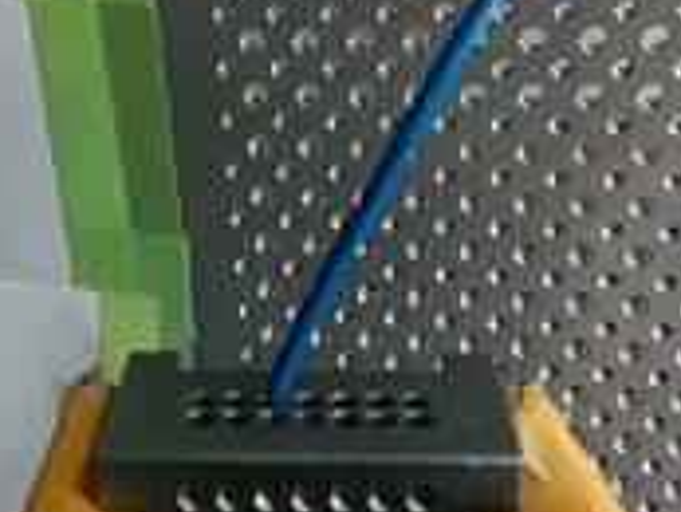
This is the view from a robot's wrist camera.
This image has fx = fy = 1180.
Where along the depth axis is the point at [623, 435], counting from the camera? 471mm
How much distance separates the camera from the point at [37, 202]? 472mm
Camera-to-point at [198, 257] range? 469mm
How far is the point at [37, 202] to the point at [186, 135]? 72mm
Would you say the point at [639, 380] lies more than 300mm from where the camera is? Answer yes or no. Yes
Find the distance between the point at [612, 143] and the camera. 422mm
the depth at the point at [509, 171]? 435mm
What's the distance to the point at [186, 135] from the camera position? 448mm
